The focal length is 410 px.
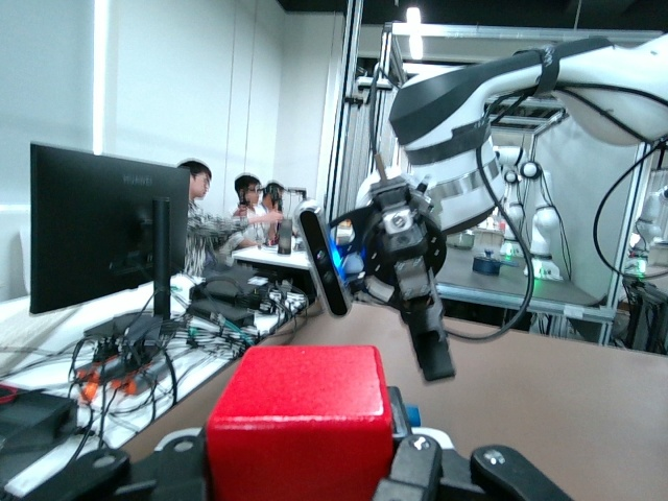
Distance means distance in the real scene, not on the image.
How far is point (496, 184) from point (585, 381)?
29.95 inches

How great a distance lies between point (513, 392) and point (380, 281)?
65.9 cm

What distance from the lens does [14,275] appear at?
158.6 centimetres

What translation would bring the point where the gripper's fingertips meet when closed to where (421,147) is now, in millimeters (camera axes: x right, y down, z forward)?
(106, -184, 295)

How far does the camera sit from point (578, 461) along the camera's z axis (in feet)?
2.116

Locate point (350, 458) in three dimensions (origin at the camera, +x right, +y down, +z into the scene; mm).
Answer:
(3, 54, 107)

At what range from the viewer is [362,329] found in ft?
3.888

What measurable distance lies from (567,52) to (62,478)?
55.1 cm

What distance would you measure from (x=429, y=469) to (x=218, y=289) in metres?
1.203

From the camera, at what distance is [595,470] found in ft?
2.070

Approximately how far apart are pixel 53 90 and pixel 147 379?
8.233 ft

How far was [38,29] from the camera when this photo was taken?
2305 millimetres

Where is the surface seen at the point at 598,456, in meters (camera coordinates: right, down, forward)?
(0.435, 0.336, 0.668)

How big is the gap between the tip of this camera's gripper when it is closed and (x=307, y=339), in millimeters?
916

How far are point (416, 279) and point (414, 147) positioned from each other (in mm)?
173

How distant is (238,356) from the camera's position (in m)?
0.932

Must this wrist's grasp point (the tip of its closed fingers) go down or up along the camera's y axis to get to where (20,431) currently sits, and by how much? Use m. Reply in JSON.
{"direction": "down", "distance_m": 0.163}

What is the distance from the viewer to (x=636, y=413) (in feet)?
2.723

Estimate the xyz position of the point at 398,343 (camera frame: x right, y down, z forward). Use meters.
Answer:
(0.165, 0.241, 1.096)

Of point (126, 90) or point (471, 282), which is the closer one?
point (471, 282)

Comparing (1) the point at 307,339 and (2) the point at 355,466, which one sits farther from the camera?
(1) the point at 307,339

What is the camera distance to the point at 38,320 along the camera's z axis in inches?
39.14

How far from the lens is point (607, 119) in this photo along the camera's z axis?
46.0 centimetres

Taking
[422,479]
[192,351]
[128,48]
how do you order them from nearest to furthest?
[422,479], [192,351], [128,48]

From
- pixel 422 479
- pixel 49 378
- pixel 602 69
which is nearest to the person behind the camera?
pixel 422 479

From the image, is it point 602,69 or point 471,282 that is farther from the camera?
point 471,282

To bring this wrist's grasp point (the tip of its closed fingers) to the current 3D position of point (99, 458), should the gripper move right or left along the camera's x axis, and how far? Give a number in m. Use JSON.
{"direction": "left", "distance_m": 0.053}
